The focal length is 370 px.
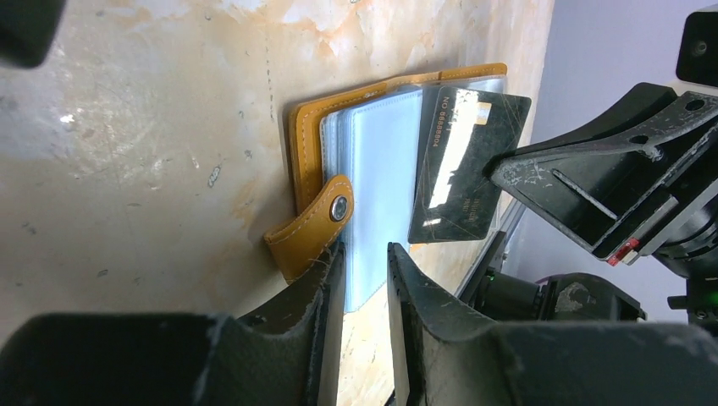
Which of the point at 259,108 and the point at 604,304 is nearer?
the point at 259,108

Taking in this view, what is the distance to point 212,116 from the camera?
9.7 cm

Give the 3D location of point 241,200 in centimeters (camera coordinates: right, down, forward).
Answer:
(-3.8, -0.1, 11.2)

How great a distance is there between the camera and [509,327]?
1.56 inches

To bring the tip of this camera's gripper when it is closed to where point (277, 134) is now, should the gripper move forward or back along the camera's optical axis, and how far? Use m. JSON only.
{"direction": "back", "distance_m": 0.031}

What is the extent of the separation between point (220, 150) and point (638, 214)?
218 mm

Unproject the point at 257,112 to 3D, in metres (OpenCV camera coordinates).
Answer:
(-0.032, -0.027, 0.109)

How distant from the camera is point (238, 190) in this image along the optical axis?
0.360 ft

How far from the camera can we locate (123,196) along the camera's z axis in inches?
3.24

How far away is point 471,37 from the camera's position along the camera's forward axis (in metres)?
0.245

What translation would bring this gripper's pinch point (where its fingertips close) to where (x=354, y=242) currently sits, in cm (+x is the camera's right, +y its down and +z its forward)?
(-0.5, -0.3, 0.5)

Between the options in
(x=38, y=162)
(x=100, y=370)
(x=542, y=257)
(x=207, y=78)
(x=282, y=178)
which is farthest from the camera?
(x=542, y=257)

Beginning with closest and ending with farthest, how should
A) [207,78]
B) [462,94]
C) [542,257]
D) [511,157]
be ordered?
[207,78], [462,94], [511,157], [542,257]

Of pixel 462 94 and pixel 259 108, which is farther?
pixel 462 94

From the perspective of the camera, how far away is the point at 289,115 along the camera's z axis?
120mm

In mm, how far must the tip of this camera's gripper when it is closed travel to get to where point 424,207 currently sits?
61

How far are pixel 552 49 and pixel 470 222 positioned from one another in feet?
1.516

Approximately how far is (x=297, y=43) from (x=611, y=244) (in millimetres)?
200

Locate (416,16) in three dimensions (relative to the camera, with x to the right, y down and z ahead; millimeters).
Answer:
(25, -90, 175)

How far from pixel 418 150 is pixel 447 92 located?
0.030m

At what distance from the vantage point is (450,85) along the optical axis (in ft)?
0.579

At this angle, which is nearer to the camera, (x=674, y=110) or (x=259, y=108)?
(x=259, y=108)

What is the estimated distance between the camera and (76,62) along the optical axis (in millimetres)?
69

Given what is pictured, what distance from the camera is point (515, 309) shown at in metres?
0.391

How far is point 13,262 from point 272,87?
74 millimetres

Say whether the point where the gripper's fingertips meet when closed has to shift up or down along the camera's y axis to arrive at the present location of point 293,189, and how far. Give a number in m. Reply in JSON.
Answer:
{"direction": "up", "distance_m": 0.024}

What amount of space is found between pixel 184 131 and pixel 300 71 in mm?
45
